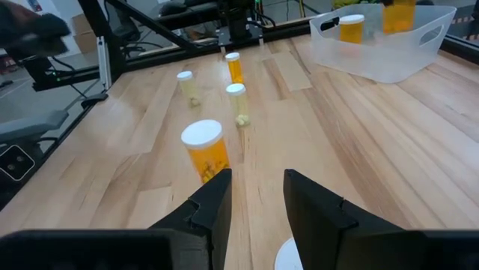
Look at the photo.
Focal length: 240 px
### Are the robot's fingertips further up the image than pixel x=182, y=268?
yes

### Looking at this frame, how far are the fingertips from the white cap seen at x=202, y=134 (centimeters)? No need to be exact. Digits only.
16

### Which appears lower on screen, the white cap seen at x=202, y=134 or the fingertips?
the fingertips

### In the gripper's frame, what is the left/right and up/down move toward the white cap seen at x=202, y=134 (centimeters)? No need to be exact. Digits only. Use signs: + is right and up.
(-5, -3)

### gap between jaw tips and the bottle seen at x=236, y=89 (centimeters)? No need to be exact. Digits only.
24

